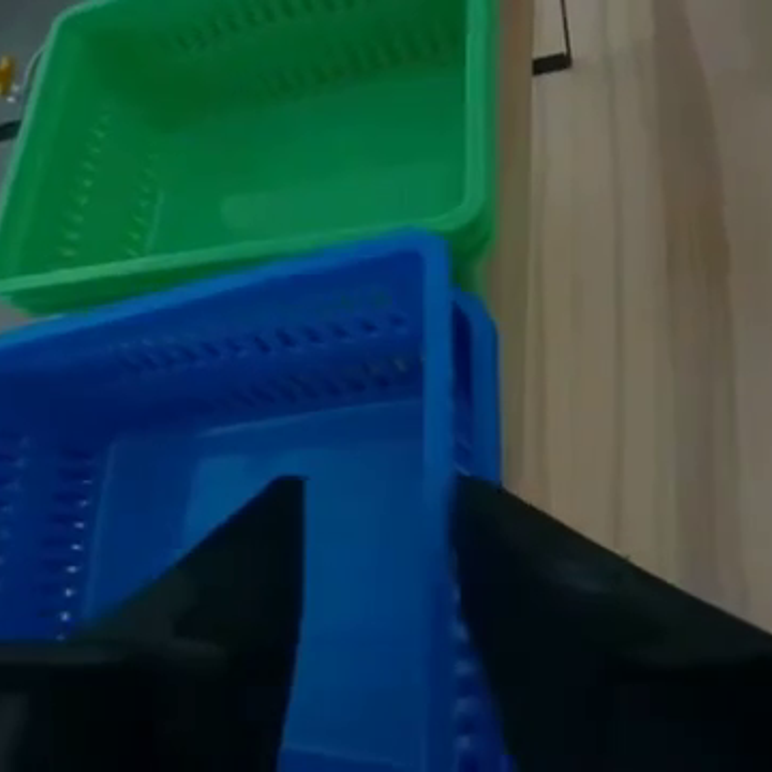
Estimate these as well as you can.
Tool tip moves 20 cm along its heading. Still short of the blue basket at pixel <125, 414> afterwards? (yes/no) No
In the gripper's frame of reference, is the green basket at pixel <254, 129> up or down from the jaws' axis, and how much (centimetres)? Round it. Move the gripper 6 cm up.
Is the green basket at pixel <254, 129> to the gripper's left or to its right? I'd say left.
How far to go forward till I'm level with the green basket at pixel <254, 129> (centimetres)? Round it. 18 cm from the fingertips.
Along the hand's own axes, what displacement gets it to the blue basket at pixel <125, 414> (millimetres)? The gripper should go 76 mm left, 28 mm down and 111 mm forward.
